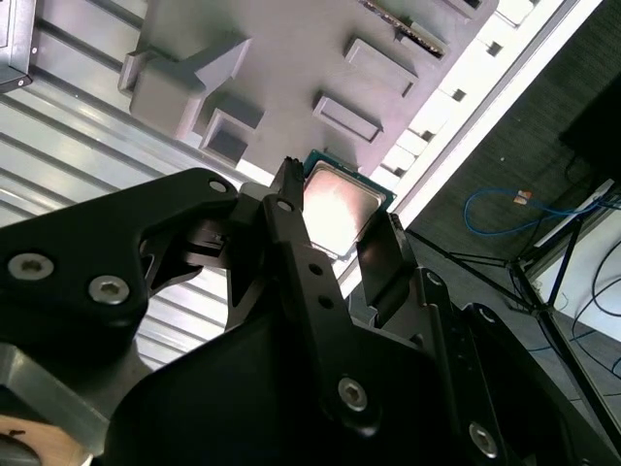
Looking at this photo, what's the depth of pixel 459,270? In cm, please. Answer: 148
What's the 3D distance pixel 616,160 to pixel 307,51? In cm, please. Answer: 128
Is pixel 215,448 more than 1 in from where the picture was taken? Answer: yes
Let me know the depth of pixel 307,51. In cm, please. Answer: 29
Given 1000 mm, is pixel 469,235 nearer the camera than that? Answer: no
